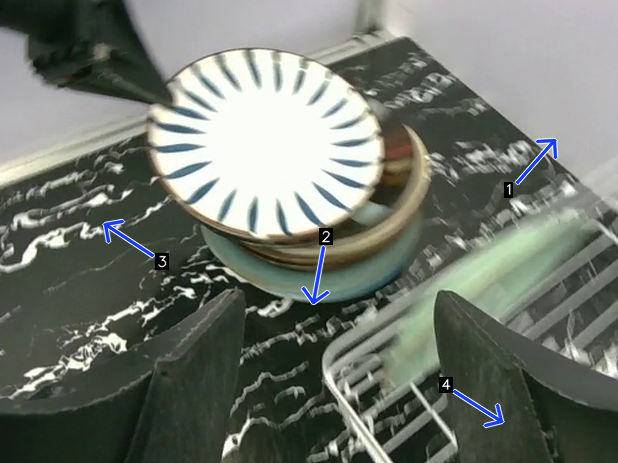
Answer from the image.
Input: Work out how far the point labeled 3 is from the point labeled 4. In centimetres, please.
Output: approx 50.9 cm
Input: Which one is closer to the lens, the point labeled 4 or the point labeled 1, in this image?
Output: I'd say the point labeled 4.
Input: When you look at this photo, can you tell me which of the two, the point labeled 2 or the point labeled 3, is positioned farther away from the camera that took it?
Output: The point labeled 3, I'd say.
